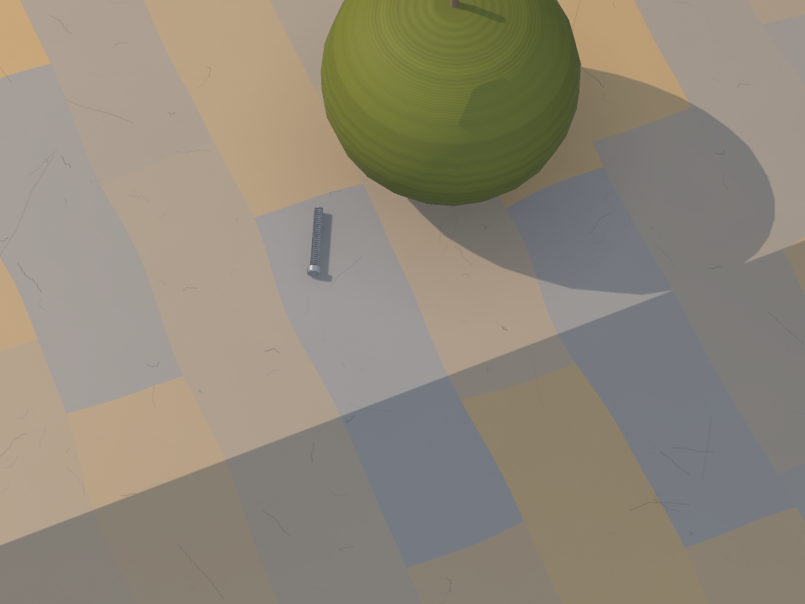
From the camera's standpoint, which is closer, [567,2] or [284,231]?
[284,231]

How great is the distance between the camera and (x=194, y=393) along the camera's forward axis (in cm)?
62.8

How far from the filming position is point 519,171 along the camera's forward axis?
2.044ft

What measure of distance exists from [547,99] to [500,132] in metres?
0.019

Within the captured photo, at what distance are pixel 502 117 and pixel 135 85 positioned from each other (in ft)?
0.477

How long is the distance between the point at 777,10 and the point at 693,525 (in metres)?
0.198

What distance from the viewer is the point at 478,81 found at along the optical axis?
0.600 m

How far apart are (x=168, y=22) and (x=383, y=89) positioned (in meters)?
0.122

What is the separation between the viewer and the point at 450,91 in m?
0.600

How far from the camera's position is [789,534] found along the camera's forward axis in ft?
1.992

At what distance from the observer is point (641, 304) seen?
644mm

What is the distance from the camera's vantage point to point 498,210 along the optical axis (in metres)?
0.661

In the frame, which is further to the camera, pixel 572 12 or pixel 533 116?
pixel 572 12

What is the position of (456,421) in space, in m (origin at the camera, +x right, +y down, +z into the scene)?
(0.017, 0.037, 0.624)

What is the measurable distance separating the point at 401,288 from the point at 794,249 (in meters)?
0.129

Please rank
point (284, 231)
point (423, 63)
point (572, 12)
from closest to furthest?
point (423, 63) → point (284, 231) → point (572, 12)

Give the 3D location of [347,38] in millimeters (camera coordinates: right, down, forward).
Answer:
(-17, -81, 616)

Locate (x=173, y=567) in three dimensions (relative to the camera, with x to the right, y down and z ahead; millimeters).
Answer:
(-69, 80, 601)

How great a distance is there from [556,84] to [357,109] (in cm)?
6.1

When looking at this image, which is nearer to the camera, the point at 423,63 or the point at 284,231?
the point at 423,63

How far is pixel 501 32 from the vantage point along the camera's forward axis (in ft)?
1.981

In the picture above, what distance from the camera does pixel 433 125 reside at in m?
0.603

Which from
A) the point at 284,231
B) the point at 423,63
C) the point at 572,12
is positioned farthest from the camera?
the point at 572,12
